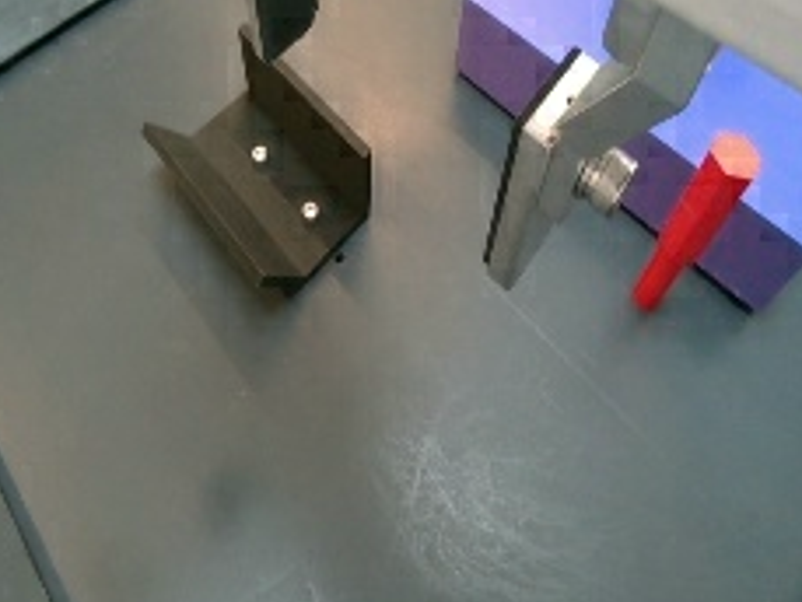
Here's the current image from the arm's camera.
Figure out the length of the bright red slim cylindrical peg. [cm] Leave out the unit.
9.7
